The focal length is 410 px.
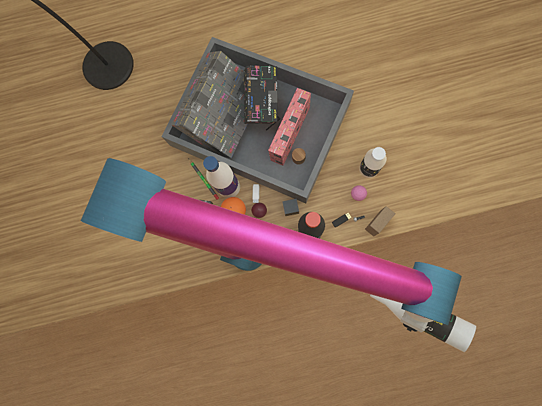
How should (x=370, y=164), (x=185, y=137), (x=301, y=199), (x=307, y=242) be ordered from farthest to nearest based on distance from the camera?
1. (x=185, y=137)
2. (x=301, y=199)
3. (x=370, y=164)
4. (x=307, y=242)

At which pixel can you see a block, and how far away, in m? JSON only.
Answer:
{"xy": [290, 207], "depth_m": 1.016}

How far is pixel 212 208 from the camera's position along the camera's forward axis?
478 millimetres

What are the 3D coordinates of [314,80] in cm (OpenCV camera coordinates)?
(10.9, -31.2, 103.3)

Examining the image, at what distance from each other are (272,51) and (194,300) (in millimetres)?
1106

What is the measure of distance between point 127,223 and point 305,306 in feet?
4.588

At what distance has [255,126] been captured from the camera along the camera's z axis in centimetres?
109.7

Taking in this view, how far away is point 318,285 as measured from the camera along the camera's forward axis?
1741mm

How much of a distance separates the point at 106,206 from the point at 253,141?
698 millimetres

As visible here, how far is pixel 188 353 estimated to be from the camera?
1726mm

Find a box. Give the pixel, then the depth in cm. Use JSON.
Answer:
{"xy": [290, 126], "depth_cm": 99.7}

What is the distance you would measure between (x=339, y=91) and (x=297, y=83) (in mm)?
122

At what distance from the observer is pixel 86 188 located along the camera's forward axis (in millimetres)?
1101

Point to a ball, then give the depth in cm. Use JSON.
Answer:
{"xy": [259, 210], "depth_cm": 101.8}

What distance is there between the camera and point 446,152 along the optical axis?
41.46 inches

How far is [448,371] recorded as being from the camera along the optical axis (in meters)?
1.646

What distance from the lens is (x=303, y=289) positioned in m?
1.742

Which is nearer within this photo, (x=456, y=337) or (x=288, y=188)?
(x=456, y=337)

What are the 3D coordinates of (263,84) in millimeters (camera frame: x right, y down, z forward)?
(-19, -283, 976)
